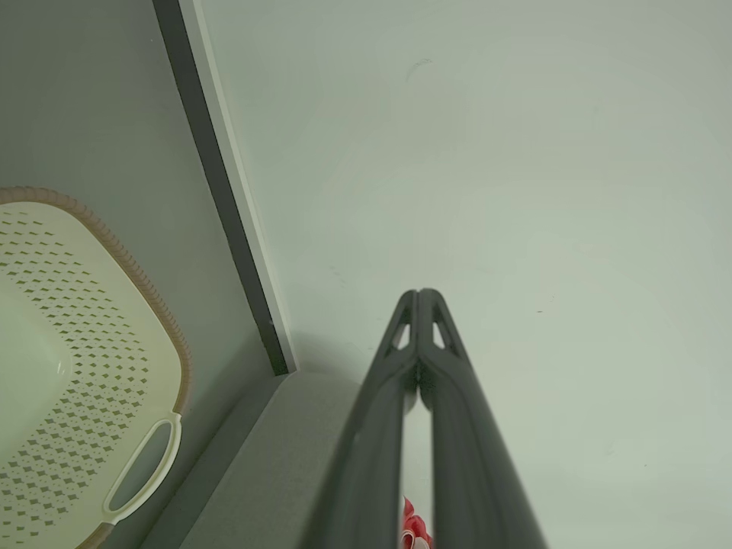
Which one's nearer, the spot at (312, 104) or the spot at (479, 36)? spot at (479, 36)
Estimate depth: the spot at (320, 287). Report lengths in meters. 0.743
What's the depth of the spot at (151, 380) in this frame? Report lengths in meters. 0.450
